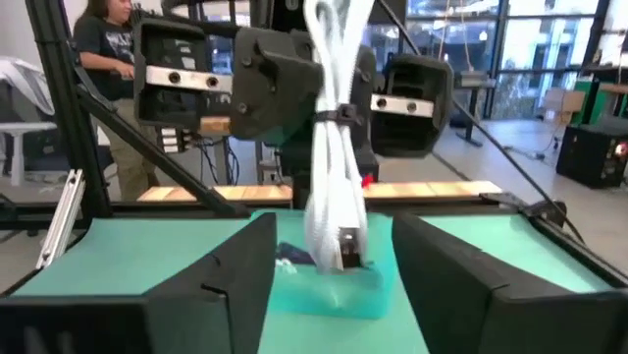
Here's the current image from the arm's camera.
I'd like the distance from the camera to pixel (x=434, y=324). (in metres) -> 0.080 metres
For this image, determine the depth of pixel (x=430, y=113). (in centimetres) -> 20.7 centimetres
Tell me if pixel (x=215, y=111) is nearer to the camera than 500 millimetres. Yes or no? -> yes
